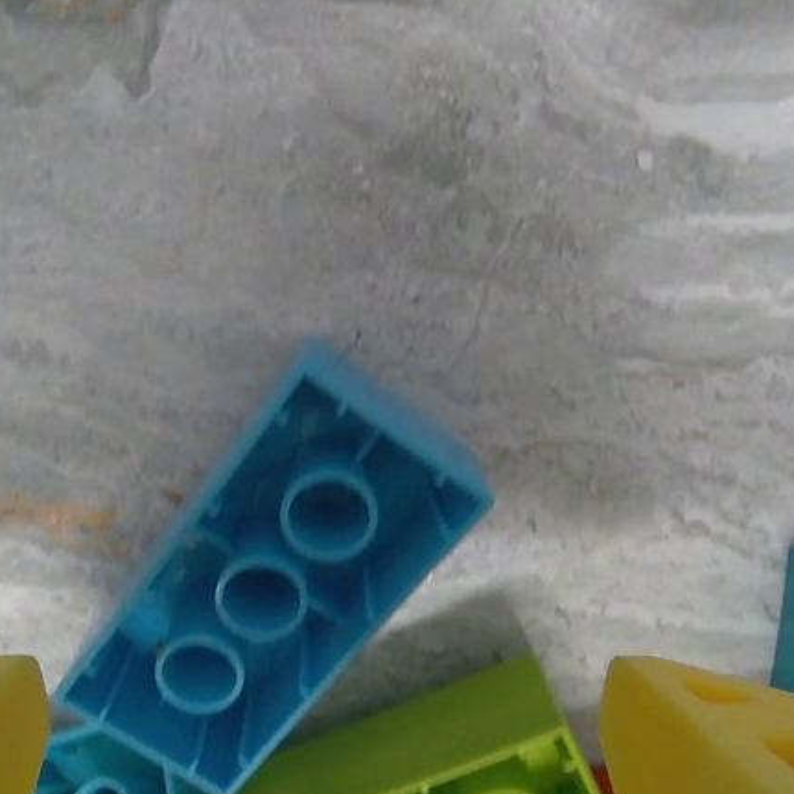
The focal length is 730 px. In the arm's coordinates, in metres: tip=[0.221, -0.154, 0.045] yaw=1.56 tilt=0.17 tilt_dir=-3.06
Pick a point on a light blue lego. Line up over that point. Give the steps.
Light blue lego: at (277, 599)
Spot straight below the gripper: (324, 649)
Gap right in the image ~ -0.007 m
Gap up in the image ~ 0.006 m
Image right, in the arm's axes = (cos(yaw), sin(yaw)) = (cos(1.56), sin(1.56)) = (0.011, 1.000)
Image up, in the arm's axes = (-sin(yaw), cos(yaw)) = (-1.000, 0.011)
Move = gap right * image right + gap up * image up = -0.007 * (0.011, 1.000) + 0.006 * (-1.000, 0.011) = (-0.006, -0.007) m
New position = tip + move = (0.221, -0.154) + (-0.006, -0.007) = (0.215, -0.161) m
Length of the move = sqrt((-0.006)**2 + (-0.007)**2) = 0.009 m
Lined up to begin with (within 0.02 m)? 0.009 < 0.02, so yes
